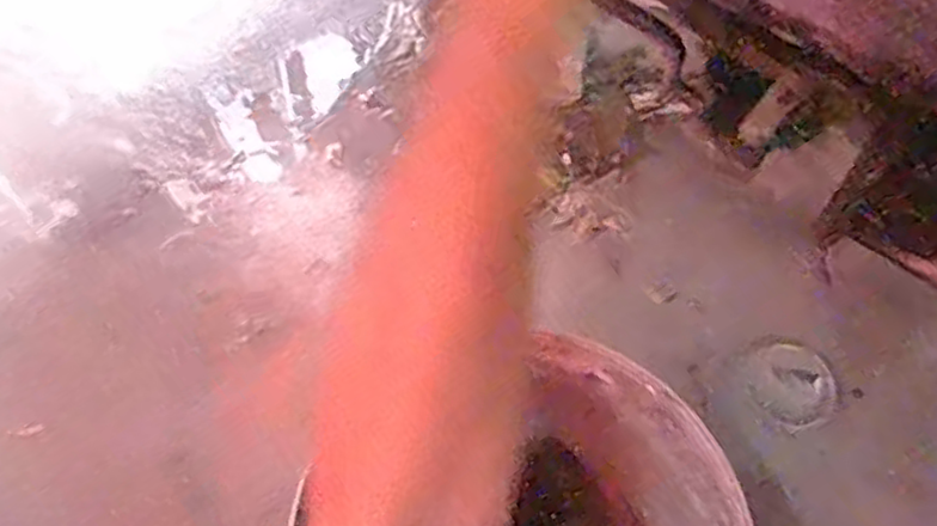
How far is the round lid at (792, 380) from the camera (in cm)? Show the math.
Edge pixels: (746, 386), (839, 386)
Physical span ≈ 10.1 cm
Span in pixels = 839 − 746 = 93 px
Focal length ≈ 810 px
Distance = focal length × physical span ÷ span in pixels = 810 × 10.1 ÷ 93 = 88.0 cm
